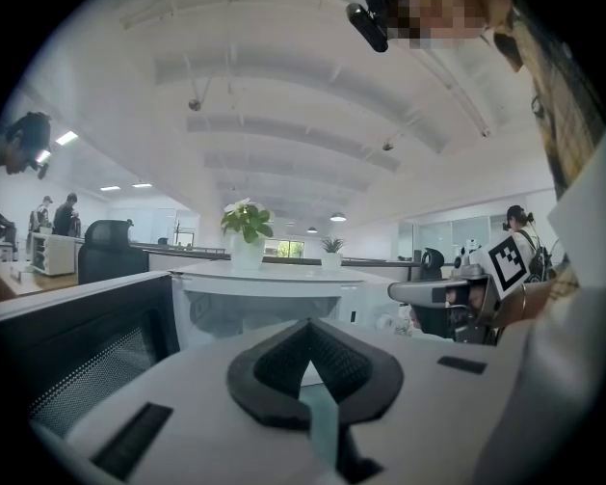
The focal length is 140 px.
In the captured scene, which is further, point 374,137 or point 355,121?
point 374,137

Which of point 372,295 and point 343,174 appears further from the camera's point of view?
point 343,174

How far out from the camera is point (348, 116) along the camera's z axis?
86.84 inches

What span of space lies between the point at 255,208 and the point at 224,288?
16.4 centimetres

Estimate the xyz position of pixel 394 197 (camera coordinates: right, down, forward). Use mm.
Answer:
(2558, -1281, 3587)

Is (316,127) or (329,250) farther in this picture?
(316,127)

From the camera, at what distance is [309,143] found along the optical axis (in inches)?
118.45

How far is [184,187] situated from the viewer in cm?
323.9

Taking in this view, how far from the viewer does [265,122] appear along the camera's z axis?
100.00 inches

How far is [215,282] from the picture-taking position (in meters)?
0.209

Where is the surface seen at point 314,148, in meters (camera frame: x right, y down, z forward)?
(0.273, -2.289, 3.205)

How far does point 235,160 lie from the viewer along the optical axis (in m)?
3.523

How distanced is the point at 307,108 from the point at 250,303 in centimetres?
321.7

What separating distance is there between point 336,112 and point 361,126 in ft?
2.013

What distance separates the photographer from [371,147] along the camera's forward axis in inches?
113.78

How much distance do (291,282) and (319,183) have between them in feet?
15.029

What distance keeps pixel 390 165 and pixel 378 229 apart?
77.90 inches

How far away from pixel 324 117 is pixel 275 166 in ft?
6.343

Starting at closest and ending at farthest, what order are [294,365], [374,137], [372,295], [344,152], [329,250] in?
[294,365]
[372,295]
[329,250]
[374,137]
[344,152]

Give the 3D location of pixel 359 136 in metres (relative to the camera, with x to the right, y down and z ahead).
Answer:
(1.229, -2.329, 2.656)

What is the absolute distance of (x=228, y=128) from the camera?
2.581m

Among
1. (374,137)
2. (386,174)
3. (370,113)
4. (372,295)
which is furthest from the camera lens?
(386,174)

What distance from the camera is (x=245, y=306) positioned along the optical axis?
470mm
